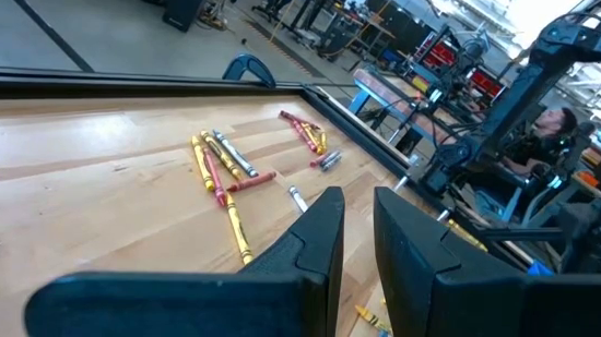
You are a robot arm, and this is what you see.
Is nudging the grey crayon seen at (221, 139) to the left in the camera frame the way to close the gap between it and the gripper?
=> no
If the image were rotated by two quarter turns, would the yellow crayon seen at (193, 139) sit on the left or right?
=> right
